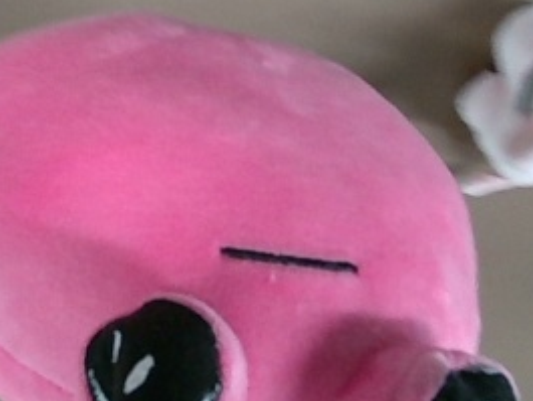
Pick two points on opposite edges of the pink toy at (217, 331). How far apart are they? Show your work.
True size ≈ 12.9 cm
Endpoints: (2, 400), (473, 250)
Size in the image = √((473 − 2)² + (400 − 250)²) = 494 px
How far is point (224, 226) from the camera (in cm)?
18.4
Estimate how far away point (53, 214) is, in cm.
18.4
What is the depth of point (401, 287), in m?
0.190
